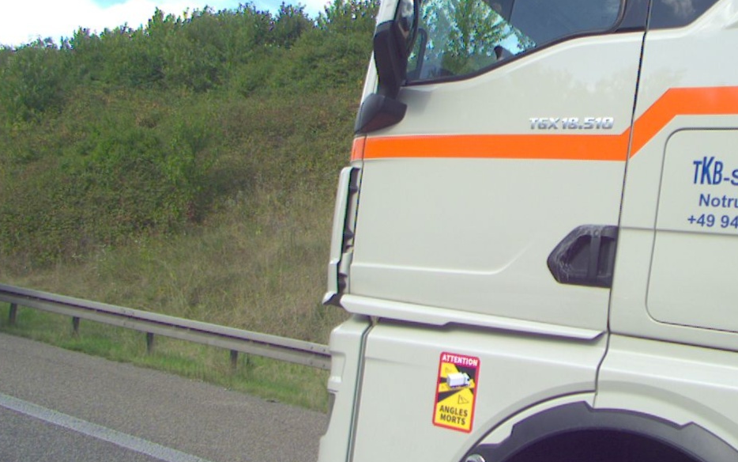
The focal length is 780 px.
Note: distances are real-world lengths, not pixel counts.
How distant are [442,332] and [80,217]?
74.6 feet

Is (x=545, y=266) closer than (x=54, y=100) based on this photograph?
Yes

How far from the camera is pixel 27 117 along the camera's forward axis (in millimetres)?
38944

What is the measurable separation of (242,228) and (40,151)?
1456 cm

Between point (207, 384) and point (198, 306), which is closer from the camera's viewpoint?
point (207, 384)

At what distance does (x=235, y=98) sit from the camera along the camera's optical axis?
3611cm

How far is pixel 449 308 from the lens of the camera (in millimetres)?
2732

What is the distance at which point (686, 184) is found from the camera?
2.25 metres

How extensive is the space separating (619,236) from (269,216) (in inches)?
798

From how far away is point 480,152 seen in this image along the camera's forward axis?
2.71 m

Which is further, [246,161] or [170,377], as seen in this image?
[246,161]

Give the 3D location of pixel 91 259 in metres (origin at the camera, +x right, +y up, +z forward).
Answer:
(-6.58, -0.74, 20.08)

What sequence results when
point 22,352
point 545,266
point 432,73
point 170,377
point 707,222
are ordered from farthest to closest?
1. point 22,352
2. point 170,377
3. point 432,73
4. point 545,266
5. point 707,222

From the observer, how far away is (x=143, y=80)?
43.8 metres

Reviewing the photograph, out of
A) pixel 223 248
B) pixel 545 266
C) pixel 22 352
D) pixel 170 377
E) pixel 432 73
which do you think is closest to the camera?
pixel 545 266

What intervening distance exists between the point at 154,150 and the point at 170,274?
24.3ft

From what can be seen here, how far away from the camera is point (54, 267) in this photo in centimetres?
2250

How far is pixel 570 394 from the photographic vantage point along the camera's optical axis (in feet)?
7.70

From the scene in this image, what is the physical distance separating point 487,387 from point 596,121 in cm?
90

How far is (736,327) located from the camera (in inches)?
82.4

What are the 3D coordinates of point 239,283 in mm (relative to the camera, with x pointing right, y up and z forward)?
(-2918, -1191, 18579)

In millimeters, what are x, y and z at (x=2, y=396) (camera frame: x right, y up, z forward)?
(-3595, -1609, 8284)

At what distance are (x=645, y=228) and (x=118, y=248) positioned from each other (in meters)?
21.6
